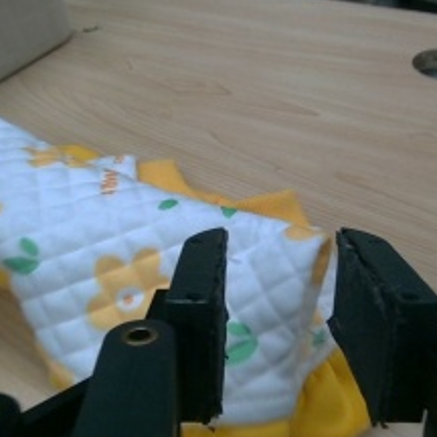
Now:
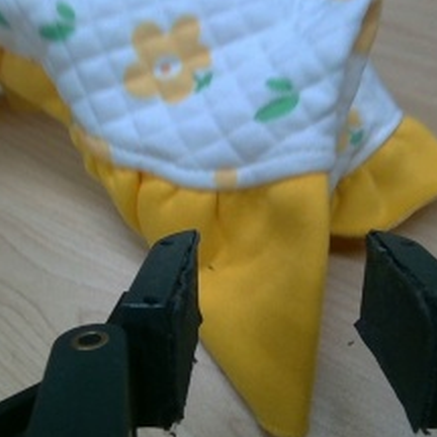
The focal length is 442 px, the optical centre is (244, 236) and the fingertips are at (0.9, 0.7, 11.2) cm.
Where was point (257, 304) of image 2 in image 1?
out of view
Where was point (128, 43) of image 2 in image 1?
[90, 275]
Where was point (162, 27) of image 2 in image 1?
[124, 259]
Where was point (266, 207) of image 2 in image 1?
out of view
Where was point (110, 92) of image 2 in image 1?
[73, 322]
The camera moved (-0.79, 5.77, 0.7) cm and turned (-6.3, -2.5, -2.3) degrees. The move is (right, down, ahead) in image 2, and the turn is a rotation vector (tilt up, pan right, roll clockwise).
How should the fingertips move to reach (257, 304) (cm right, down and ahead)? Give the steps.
Same point in image 1: out of view, so can't triangulate
Depth ≈ 13.3 cm
Right of the camera = (x − centre x) × depth / focal length = (257 − 244) × 13.3 / 442 = 0.4 cm
Down from the camera = (y − centre y) × depth / focal length = (304 − 236) × 13.3 / 442 = 2.0 cm
From the fingertips = (right, down, depth) − fingertips = (0.4, 2.0, 13.3) − (0.9, 0.7, 11.2) = (-0.5, 1.3, 2.1) cm
If I closed now, would that point be between the fingertips? no
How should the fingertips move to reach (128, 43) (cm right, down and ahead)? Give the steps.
Same point in image 1: (90, 275)
Lens distortion: small
Without the rotation = (90, 275) rotated by (6.3, 2.5, 2.3) degrees = (111, 220)
Disparity in y = 220 − 43 = 177 px
Pixels from centre = 220 − 236 = -16 px
Depth = (focal length × move down − pixels from centre × move ahead) / disparity = (442 × 5.77 − (-16) × 0.7) / 177 = (2550.34 − (-11.2)) / 177 = 2561.54 / 177 = 14.5 cm
Right of the camera = (x − centre x) × depth / focal length = (128 − 244) × 14.5 / 442 = -3.8 cm
Down from the camera = (y − centre y) × depth / focal length = (43 − 236) × 14.5 / 442 = -6.3 cm
From the fingertips = (right, down, depth) − fingertips = (-3.8, -6.3, 14.5) − (0.9, 0.7, 11.2) = (-4.7, -7.0, 3.3) cm
If I closed now, would that point be between the fingertips? no
